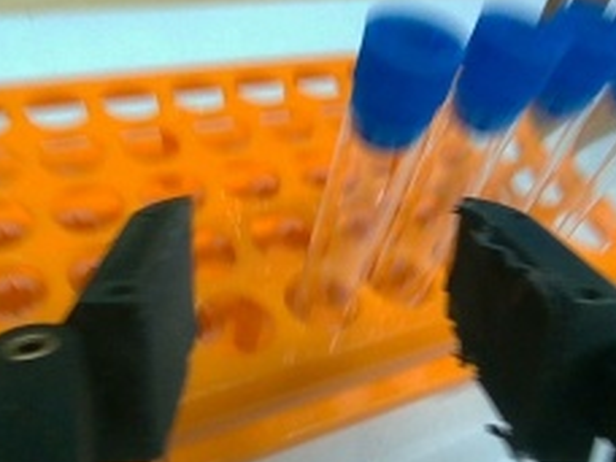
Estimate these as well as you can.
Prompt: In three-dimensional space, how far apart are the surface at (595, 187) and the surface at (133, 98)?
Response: 14.0 centimeters.

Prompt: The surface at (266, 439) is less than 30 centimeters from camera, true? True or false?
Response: True.

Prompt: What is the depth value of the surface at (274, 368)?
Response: 12.5 centimeters.

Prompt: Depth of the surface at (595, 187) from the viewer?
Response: 15.3 centimeters.

